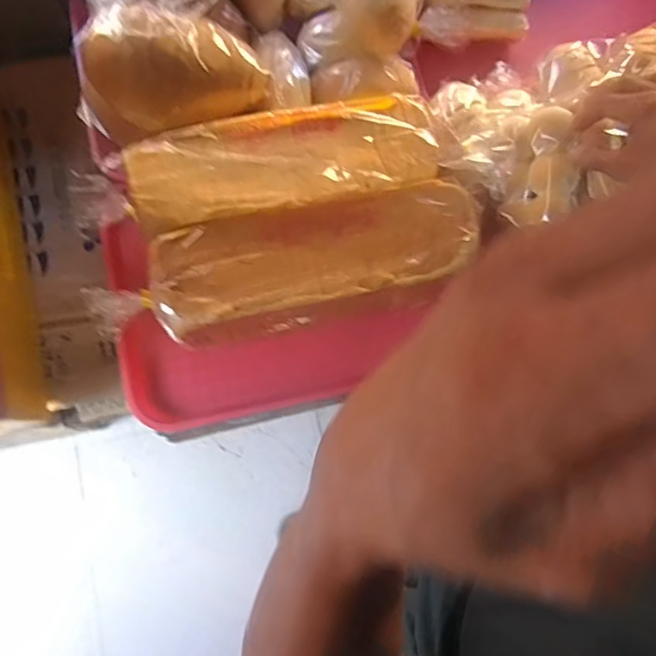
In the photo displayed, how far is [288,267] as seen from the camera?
1.753 feet

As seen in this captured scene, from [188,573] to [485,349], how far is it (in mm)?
1385

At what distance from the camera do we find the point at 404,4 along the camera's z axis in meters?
0.598

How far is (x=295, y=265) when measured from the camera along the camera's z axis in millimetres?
536

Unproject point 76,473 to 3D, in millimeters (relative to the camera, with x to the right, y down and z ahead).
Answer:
(-605, 348, 1290)

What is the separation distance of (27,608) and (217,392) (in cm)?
105.0

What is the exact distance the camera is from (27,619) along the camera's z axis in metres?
1.261

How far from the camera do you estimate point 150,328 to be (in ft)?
1.978

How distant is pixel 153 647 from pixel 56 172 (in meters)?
1.088

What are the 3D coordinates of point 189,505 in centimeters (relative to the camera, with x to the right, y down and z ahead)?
(-33.6, 43.2, 130.5)

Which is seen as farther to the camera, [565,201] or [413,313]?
[413,313]

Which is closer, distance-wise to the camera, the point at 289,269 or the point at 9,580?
the point at 289,269

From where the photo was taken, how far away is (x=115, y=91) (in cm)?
55.9

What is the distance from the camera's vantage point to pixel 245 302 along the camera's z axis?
525 millimetres

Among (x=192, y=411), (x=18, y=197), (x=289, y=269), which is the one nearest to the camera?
(x=289, y=269)

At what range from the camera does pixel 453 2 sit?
0.661m

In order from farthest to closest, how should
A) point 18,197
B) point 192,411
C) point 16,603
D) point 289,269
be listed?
1. point 16,603
2. point 18,197
3. point 192,411
4. point 289,269

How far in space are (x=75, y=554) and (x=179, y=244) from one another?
42.18 inches

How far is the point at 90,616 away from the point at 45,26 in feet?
4.006

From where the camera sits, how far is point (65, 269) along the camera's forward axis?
2.484 ft

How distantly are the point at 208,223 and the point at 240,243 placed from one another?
0.040 m

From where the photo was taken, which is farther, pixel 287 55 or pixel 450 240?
pixel 287 55

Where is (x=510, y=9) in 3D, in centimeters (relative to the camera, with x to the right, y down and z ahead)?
(23.1, -40.5, 68.3)
